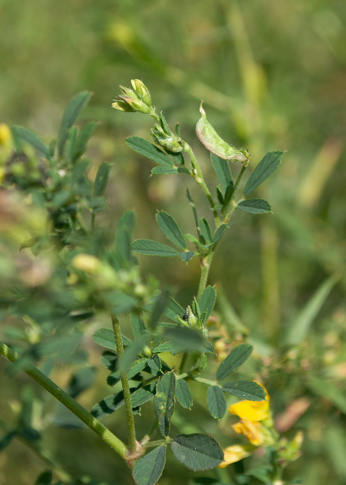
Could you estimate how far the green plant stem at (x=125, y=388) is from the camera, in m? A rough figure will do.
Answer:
Depth: 0.14 m.
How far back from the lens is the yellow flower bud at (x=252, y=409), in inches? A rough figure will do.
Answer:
6 in, roughly.
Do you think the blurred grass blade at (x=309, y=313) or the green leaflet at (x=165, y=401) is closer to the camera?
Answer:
Should be the green leaflet.
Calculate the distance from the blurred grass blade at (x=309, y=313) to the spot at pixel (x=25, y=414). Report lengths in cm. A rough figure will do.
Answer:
I get 10 cm.
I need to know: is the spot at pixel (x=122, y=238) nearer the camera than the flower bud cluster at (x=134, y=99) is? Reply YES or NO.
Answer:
YES.
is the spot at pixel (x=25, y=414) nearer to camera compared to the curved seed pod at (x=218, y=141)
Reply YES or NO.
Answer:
NO.
